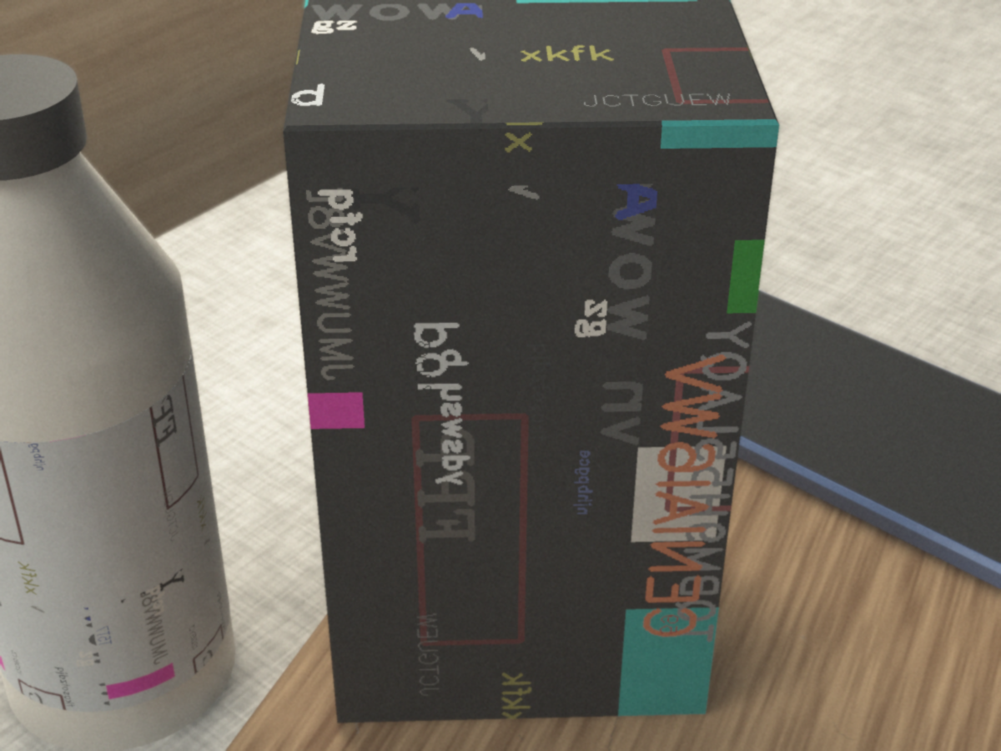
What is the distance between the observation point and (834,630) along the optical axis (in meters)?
0.407

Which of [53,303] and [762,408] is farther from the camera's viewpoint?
[762,408]

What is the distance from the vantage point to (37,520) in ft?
1.084

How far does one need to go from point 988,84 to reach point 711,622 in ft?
1.332

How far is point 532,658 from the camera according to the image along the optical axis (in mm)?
368

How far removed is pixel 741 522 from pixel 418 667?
11.9cm

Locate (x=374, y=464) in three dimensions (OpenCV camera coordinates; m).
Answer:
(-0.027, 0.019, 0.330)

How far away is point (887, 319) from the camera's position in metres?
0.530

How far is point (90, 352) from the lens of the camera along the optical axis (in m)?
0.311

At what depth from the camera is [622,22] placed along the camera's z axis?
1.047ft

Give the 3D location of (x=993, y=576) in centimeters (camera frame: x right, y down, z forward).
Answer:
(13.6, 5.5, 41.7)

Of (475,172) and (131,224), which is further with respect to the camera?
(131,224)

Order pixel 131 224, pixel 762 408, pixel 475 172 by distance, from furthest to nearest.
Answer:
pixel 762 408
pixel 131 224
pixel 475 172

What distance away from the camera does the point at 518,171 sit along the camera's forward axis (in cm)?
28.8

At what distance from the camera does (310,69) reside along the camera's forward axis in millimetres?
300

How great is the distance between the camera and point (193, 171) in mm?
675

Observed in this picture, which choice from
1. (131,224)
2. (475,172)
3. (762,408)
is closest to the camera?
(475,172)

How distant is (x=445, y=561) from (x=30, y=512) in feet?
0.303

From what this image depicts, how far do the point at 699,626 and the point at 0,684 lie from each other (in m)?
0.182

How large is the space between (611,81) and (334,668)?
0.524 feet

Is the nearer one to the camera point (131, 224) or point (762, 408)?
point (131, 224)

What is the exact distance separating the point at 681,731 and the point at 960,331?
0.212 metres

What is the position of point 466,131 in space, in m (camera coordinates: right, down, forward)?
(-0.006, -0.046, 0.282)
